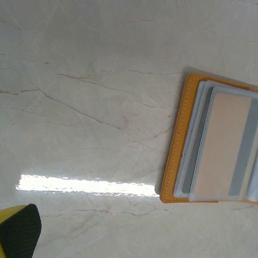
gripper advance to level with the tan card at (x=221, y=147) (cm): 9.4
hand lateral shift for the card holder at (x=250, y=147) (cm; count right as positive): 8.3
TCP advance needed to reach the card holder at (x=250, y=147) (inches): 4.0
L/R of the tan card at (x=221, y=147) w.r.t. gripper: right
